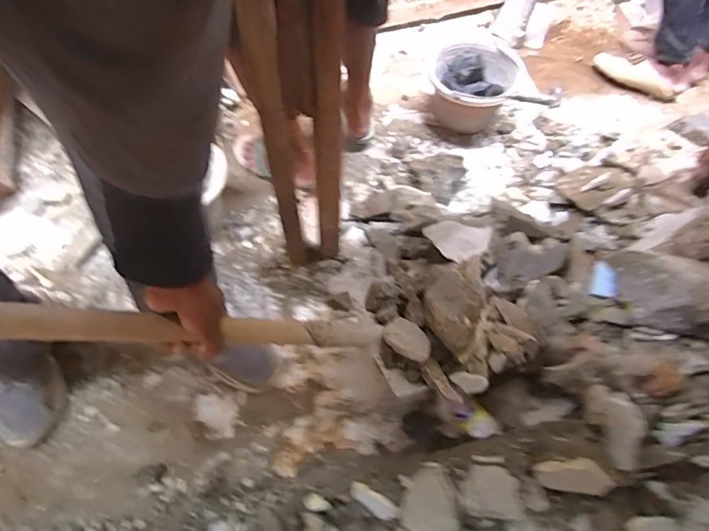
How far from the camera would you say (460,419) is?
79.2cm

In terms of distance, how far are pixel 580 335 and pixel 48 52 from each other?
83.2 cm

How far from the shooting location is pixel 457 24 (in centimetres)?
153.6

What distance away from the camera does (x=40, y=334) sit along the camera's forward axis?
46.1 centimetres

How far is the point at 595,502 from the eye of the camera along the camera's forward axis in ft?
2.575

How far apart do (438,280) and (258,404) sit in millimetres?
423

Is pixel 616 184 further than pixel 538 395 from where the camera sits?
Yes

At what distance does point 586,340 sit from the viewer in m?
0.810

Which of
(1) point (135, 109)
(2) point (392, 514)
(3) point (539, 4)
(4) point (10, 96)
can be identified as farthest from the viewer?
(3) point (539, 4)

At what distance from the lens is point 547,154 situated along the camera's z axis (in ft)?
4.046

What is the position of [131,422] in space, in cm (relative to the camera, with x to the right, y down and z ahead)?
(-40.7, 28.8, 87.2)

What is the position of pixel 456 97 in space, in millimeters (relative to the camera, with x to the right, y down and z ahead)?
(246, -404, 1116)

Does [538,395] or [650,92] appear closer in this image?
[538,395]

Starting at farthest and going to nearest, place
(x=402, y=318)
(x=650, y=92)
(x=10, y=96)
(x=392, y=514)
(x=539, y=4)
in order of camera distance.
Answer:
(x=539, y=4), (x=650, y=92), (x=10, y=96), (x=402, y=318), (x=392, y=514)

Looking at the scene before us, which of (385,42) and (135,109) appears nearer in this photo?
(135,109)

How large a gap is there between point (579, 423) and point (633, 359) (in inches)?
5.88

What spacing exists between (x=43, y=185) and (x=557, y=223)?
1.205 m

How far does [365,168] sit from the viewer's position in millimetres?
1197

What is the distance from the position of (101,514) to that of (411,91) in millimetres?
1228

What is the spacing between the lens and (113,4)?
0.742ft

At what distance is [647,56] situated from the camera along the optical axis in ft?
4.451

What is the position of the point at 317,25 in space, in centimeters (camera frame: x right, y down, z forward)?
(-4.8, -31.5, 61.4)

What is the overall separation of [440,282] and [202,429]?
519mm
